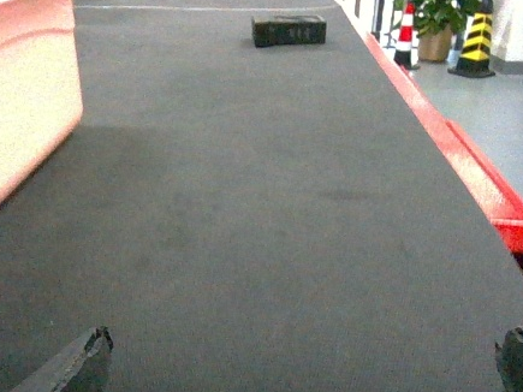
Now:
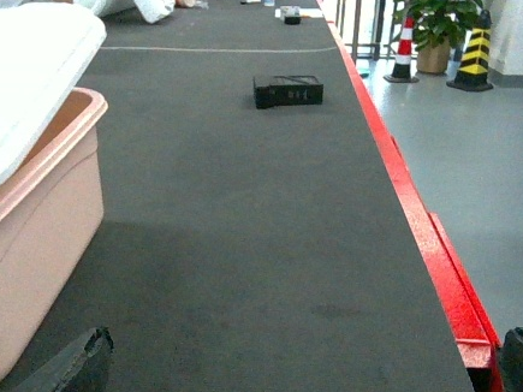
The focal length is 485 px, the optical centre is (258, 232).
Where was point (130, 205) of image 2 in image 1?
[115, 114]
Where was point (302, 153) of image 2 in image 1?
[304, 78]
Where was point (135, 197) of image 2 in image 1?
[120, 109]
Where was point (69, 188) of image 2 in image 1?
[37, 52]
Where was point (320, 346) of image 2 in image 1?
[329, 224]
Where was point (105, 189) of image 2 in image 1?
[88, 103]
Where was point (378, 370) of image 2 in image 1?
[399, 245]
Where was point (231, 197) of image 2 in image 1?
[227, 109]
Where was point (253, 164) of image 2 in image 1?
[251, 85]
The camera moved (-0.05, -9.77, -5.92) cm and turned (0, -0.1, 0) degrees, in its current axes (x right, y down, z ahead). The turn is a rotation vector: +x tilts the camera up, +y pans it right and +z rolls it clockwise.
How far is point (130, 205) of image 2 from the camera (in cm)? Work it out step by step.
In image 1: (115, 114)
Lens distortion: small
With the camera's turn undone = (115, 114) rotated by (0, 0.1, 0) degrees = (116, 114)
Parallax in y = 114 - 205 = -91 px
Pixels from centre = 114 - 232 = -118 px
Depth = (focal length · move down - pixels from centre · move ahead) / parallax = (485 · (-9.77) - (-118) · (-5.92)) / (-91) = (-4738.45 - 698.56) / (-91) = -5437.01 / (-91) = 59.7 cm
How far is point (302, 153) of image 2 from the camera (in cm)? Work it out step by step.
In image 1: (304, 78)
Lens distortion: small
With the camera's turn undone = (304, 78) rotated by (0, 0.1, 0) degrees = (305, 78)
Parallax in y = 78 - 153 = -75 px
Pixels from centre = 78 - 232 = -154 px
Depth = (focal length · move down - pixels from centre · move ahead) / parallax = (485 · (-9.77) - (-154) · (-5.92)) / (-75) = (-4738.45 - 911.68) / (-75) = -5650.13 / (-75) = 75.3 cm
